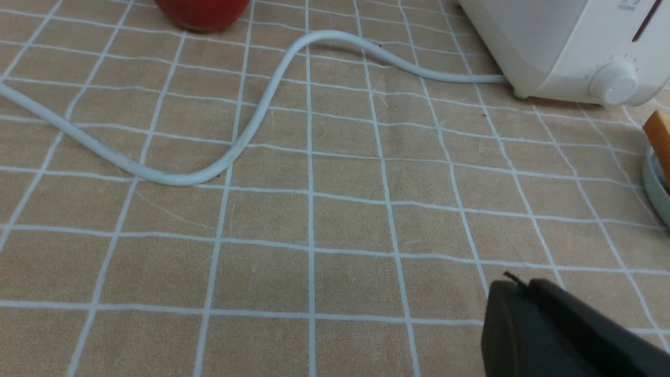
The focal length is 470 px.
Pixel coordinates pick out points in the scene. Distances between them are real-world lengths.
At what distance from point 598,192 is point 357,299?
0.20 meters

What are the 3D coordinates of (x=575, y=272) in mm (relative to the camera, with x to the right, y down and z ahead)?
(138, 46, 277)

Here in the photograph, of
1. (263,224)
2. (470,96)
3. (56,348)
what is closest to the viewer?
(56,348)

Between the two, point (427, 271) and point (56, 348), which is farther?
point (427, 271)

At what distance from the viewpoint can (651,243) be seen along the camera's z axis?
302mm

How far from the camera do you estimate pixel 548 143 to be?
35.7 centimetres

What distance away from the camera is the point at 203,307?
19.9 cm

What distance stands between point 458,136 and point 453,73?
2.65 inches

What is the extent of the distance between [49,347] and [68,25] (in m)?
0.22

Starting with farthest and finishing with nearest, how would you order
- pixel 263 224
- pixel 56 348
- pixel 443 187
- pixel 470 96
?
pixel 470 96 → pixel 443 187 → pixel 263 224 → pixel 56 348

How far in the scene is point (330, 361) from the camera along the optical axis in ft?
0.65

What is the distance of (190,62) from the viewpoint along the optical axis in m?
0.32

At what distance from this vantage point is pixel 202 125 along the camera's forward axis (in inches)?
10.90

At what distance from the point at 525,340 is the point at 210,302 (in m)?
0.14

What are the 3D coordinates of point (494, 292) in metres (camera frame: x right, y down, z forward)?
(0.037, 0.023, 0.111)

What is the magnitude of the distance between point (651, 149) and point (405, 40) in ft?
0.69

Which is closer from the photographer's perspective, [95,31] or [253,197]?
[253,197]

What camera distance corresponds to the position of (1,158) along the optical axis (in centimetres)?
22.1

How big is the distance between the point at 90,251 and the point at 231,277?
2.35 inches

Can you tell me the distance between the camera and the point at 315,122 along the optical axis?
0.31 meters

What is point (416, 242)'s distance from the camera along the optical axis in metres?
0.26

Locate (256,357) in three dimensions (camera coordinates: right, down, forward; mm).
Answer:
(-33, 66, 191)

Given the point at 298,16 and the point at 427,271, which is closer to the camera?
the point at 427,271
